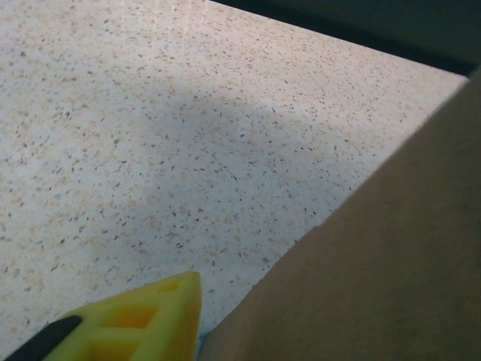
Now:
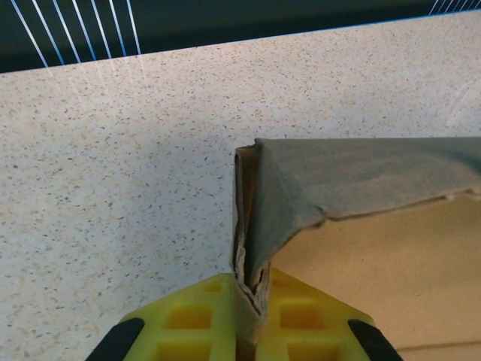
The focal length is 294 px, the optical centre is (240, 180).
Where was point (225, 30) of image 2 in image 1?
[305, 15]
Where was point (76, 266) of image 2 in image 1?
[47, 198]
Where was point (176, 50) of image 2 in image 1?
[248, 12]
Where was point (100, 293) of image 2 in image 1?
[63, 241]
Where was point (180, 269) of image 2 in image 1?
[170, 250]
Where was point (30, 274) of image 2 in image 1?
out of view
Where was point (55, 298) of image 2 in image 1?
[4, 226]
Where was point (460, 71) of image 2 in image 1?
out of view
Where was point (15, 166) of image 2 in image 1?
[22, 54]
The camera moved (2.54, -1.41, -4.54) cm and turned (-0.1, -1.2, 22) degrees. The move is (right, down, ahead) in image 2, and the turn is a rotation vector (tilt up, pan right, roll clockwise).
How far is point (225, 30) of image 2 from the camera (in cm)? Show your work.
Match in image 1: (305, 15)
Lens distortion: small
Without the rotation = (305, 15) rotated by (0.1, 1.2, -22) degrees = (244, 0)
Shift in y = 0 - 30 = -30 px
Pixels from centre = 0 - 180 = -180 px
Depth = (focal length * move down - pixels from centre * move ahead) / shift = (294 * (-1.41) - (-180) * (-4.54)) / (-30) = (-414.54 - 817.2) / (-30) = -1231.74 / (-30) = 41.1 cm
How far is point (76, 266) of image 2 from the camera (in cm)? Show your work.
Match in image 1: (47, 198)
Lens distortion: small
Without the rotation = (47, 198) rotated by (0.1, 1.2, -22) degrees = (76, 266)
Shift in x = 76 - 76 = 0 px, too small to triangulate
Estimated depth ≈ 21.1 cm
